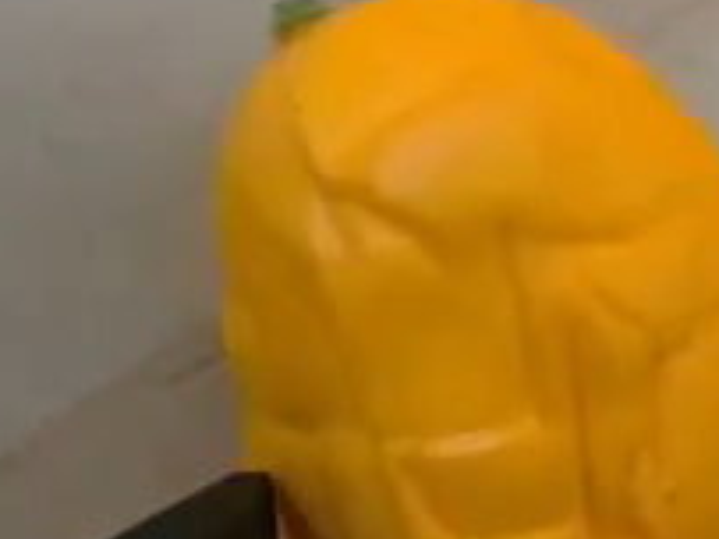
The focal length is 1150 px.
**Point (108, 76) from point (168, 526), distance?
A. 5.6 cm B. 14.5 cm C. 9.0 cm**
A

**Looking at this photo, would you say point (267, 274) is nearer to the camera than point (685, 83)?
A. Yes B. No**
A

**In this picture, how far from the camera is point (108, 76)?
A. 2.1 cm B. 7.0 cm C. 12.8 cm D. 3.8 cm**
C

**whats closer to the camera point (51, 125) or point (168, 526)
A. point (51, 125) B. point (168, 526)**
B

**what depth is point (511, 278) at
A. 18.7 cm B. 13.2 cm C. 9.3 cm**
C

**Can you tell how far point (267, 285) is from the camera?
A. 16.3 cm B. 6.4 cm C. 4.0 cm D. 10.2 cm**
D

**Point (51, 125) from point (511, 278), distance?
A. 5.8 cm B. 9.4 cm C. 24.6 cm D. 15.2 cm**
A

